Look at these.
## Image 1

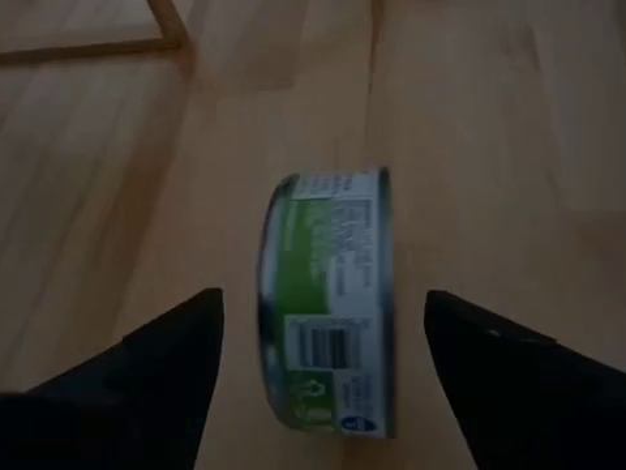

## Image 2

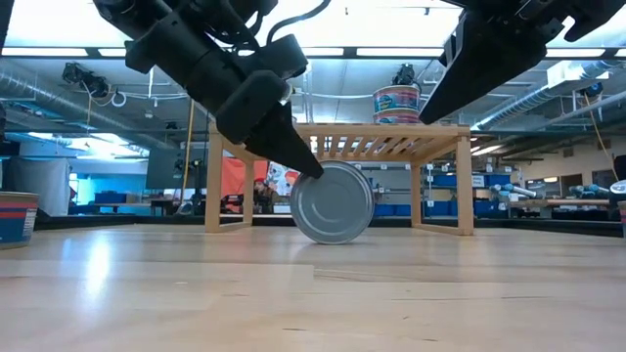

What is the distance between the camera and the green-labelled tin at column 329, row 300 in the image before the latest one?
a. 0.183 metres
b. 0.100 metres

b

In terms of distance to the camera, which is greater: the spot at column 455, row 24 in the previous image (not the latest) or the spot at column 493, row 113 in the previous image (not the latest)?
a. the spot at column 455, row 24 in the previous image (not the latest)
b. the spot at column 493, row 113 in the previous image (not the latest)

a

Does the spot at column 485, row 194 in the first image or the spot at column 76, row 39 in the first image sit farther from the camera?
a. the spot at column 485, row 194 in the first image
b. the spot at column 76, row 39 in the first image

b

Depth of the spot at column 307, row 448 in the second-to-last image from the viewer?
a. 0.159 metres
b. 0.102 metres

a

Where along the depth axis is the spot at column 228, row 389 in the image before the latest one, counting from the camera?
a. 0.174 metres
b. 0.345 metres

a

